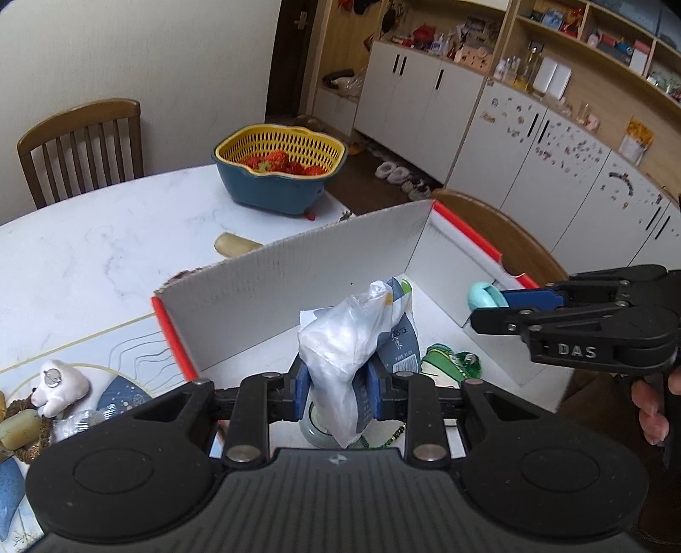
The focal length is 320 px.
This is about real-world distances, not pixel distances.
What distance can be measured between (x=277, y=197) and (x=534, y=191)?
164.5 centimetres

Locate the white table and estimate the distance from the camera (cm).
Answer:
[85,255], 31.2 cm

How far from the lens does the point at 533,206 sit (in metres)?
1.514

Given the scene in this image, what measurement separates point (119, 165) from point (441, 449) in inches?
47.44

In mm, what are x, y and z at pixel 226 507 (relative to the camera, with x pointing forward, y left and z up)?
(43, 19, -39)

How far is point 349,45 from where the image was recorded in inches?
94.56

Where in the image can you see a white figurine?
(58, 385)

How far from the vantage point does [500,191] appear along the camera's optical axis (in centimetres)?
165.5

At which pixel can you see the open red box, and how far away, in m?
[298, 272], 0.260 m

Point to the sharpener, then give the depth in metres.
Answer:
(483, 297), 0.211 metres

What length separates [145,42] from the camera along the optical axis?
26.53 inches

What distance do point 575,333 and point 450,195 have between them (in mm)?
489

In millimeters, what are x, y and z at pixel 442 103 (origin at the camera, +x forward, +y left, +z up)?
(1738, -671, 1158)

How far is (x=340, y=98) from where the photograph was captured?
8.061 ft

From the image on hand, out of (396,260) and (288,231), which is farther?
(288,231)

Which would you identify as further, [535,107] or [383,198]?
[383,198]

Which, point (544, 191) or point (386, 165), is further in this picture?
point (386, 165)

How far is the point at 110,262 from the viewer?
0.316 metres

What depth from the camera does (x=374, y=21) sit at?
2.090m

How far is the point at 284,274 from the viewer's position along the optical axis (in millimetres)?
248

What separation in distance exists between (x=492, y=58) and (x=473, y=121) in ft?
1.455
